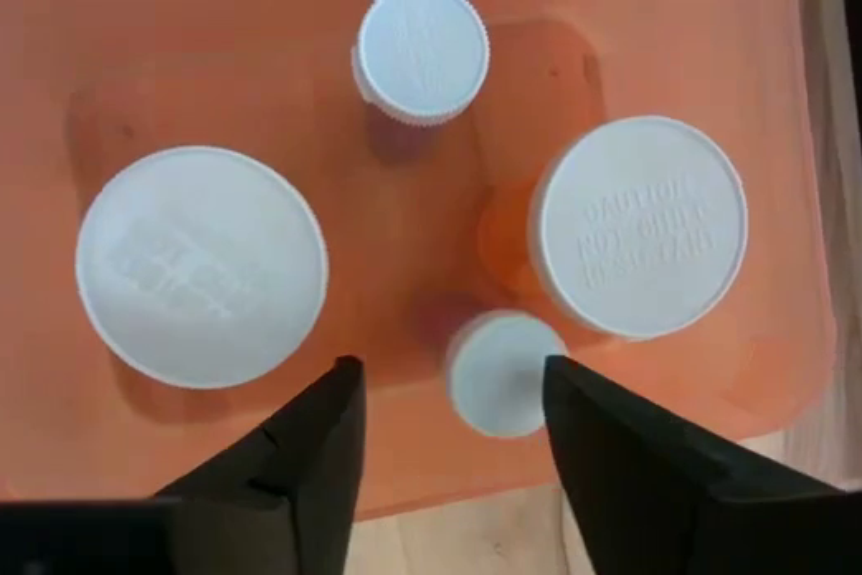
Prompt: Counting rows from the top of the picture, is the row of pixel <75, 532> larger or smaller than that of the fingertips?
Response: larger

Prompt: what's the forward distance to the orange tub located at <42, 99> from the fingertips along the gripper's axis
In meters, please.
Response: 0.067

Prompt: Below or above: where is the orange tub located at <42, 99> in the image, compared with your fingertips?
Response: above

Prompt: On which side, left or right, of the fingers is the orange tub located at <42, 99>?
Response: left

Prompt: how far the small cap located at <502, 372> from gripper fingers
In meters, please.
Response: 0.007

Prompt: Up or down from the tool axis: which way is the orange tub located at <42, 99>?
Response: up

